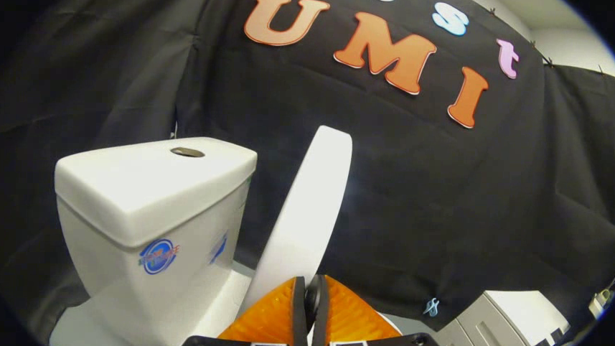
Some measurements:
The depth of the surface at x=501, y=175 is 94.3 cm.
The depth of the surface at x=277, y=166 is 105.6 cm.
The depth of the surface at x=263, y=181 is 108.2 cm.
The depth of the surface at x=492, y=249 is 101.0 cm.
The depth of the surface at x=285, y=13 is 89.0 cm.
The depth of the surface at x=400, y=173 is 100.9 cm.
